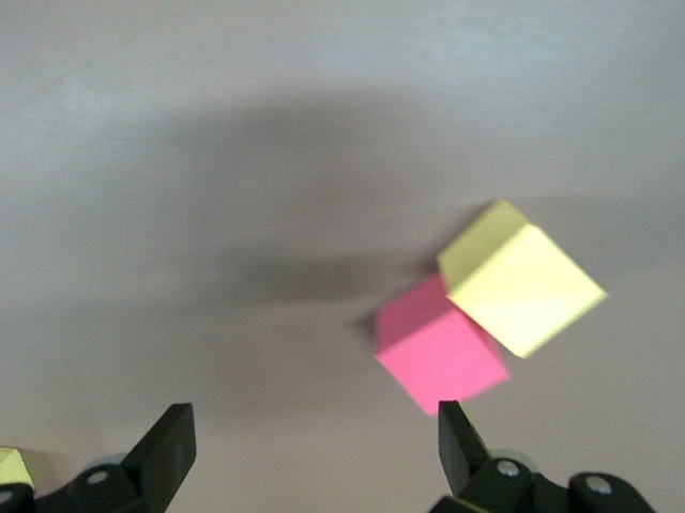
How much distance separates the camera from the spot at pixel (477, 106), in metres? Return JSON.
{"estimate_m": 0.254}
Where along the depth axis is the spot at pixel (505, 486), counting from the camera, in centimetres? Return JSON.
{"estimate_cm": 9.7}
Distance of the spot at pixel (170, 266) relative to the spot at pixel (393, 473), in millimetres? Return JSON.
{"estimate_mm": 269}
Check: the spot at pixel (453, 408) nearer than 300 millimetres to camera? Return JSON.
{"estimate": true}
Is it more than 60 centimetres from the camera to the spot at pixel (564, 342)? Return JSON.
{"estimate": false}
